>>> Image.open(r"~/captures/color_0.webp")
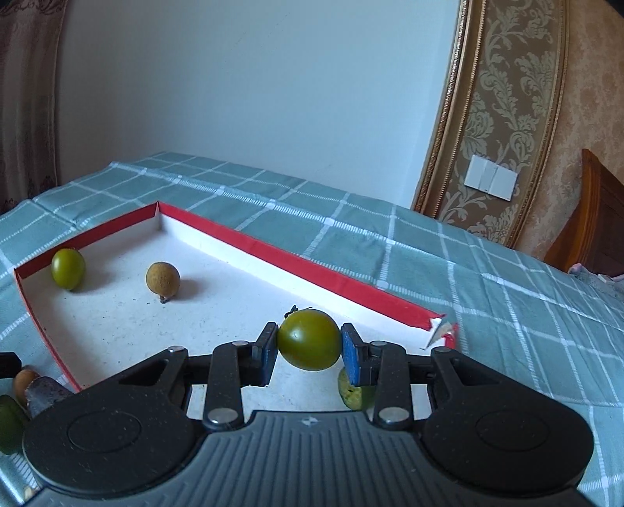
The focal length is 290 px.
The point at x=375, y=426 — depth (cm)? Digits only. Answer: 5.4
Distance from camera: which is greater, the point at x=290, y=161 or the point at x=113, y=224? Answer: point at x=290, y=161
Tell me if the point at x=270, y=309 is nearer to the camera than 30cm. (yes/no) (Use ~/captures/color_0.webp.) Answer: Yes
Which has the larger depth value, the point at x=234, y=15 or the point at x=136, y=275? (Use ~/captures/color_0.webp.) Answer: point at x=234, y=15
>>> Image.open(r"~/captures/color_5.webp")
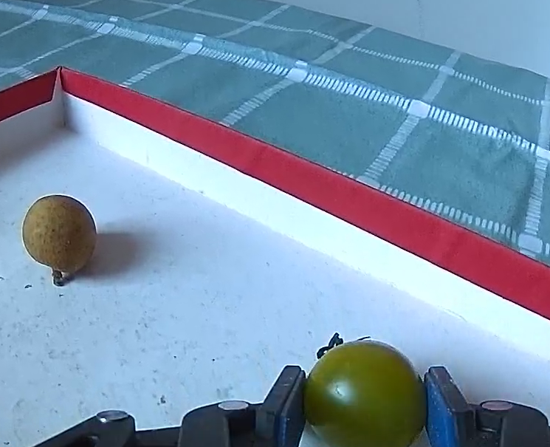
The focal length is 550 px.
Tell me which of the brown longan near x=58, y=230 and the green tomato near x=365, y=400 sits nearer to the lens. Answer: green tomato
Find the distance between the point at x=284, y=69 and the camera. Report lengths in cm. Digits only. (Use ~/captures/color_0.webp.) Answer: 64.2
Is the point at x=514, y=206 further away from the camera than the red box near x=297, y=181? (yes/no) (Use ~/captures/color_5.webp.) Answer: Yes
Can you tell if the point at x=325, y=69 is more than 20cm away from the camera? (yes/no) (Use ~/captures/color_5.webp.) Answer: Yes
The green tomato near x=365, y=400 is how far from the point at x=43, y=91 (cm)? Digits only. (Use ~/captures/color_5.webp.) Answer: 24.1
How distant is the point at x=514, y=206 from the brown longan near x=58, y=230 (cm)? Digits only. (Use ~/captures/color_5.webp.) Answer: 22.8
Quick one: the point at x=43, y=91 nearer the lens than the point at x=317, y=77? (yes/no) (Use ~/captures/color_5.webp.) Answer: Yes
